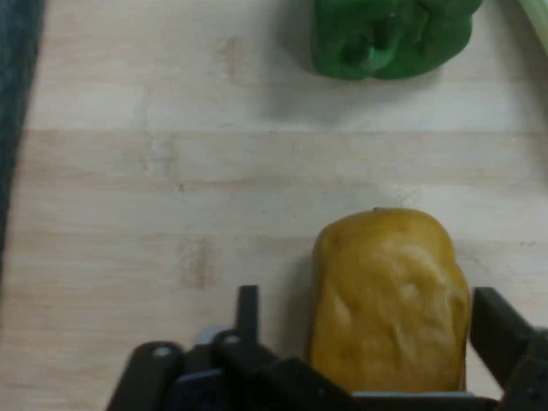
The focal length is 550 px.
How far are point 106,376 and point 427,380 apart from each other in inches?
5.03

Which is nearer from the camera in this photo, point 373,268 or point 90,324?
point 373,268

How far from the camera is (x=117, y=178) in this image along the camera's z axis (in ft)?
0.785

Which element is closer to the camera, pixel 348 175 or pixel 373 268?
pixel 373 268

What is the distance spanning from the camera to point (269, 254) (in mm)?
228

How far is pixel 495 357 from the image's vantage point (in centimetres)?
15.5

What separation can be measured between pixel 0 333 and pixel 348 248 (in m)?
0.149

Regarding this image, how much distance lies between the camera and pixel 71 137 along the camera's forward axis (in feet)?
0.803

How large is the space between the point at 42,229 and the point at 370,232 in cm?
14.2

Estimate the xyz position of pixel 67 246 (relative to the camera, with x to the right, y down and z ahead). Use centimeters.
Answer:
(-8.7, 1.7, 23.3)

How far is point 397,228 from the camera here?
176 mm

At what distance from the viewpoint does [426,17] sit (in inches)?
8.02

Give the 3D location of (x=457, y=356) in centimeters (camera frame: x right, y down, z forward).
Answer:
(5.3, 4.4, 16.2)

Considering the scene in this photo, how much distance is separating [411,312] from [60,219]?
15.2 centimetres

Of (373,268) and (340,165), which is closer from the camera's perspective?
(373,268)

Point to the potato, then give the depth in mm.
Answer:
(387, 263), 169 mm

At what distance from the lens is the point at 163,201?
0.774 ft

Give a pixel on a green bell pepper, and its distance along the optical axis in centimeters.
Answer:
(392, 30), 20.6 centimeters

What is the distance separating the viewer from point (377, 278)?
16.8 cm
